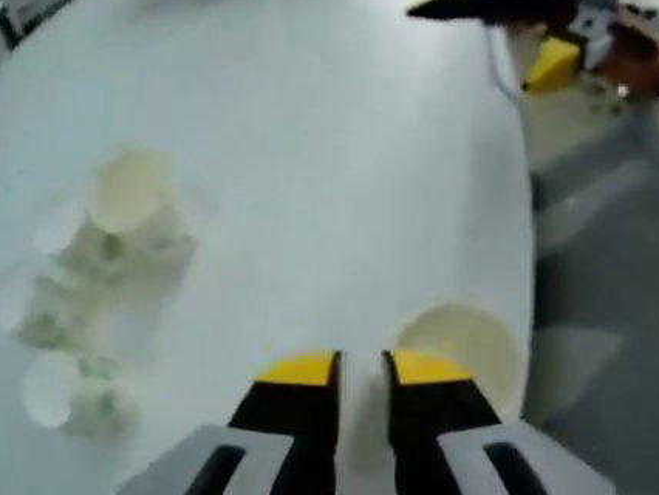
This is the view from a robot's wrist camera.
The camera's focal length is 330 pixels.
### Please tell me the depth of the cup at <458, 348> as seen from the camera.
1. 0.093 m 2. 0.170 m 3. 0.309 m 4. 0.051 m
2

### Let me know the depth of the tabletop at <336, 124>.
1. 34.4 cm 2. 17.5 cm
1

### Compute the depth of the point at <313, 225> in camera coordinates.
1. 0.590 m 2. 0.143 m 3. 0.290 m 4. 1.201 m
3

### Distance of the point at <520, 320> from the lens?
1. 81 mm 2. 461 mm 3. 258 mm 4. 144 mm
3

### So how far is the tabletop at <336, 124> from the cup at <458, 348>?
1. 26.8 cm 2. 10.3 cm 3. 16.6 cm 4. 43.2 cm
1

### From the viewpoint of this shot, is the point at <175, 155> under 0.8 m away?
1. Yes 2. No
1

